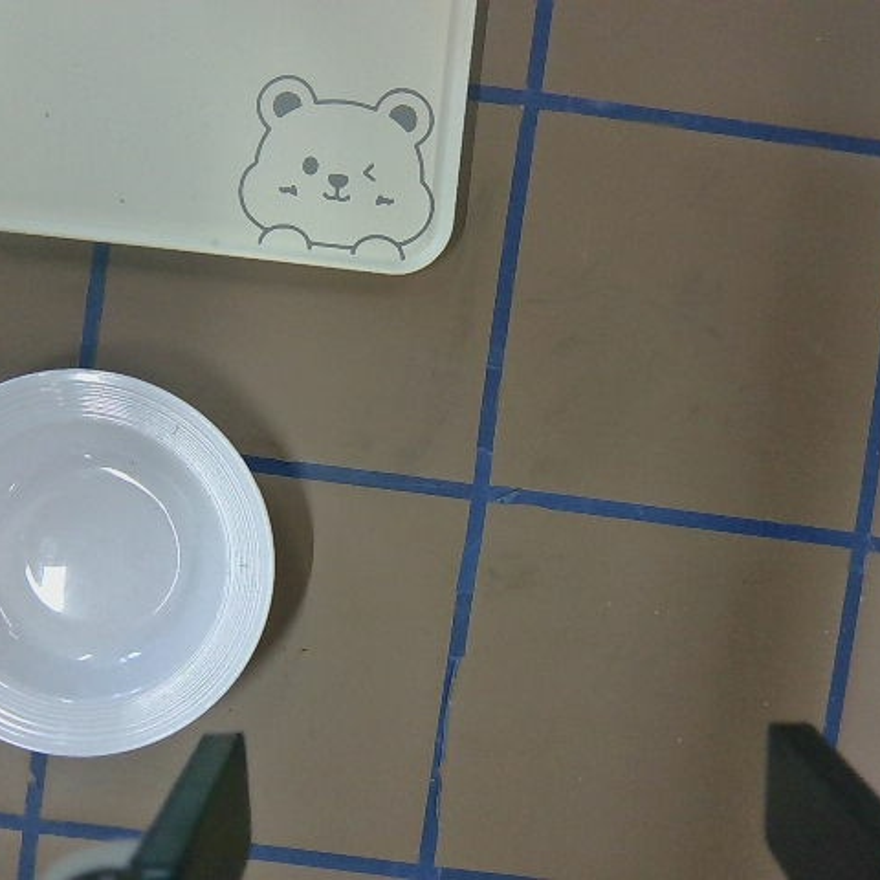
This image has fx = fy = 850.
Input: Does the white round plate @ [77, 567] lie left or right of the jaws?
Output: left
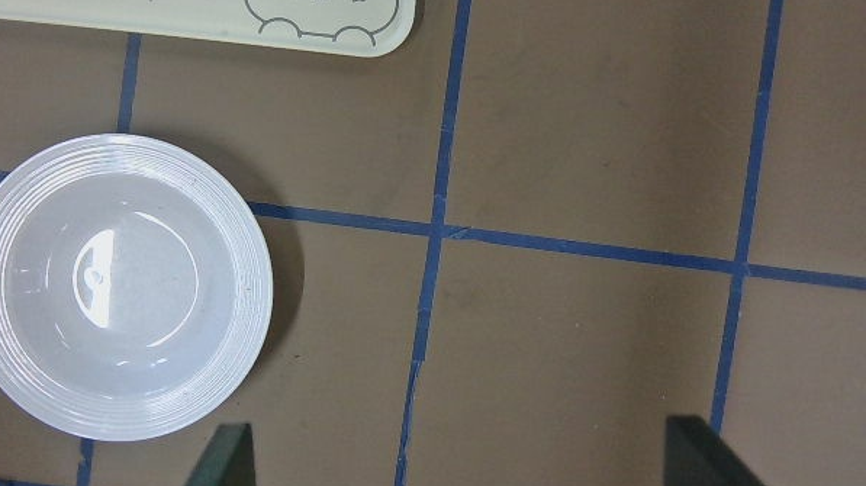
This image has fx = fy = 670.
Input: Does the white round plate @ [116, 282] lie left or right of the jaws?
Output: left
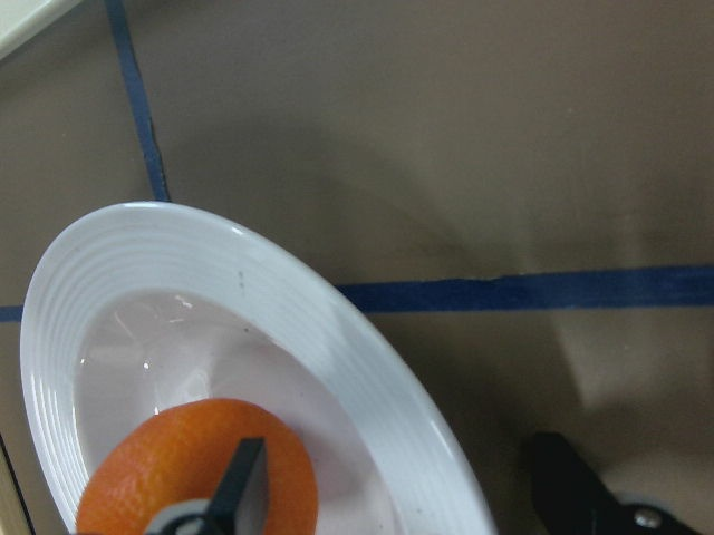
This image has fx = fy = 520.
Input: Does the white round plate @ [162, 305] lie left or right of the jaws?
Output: left
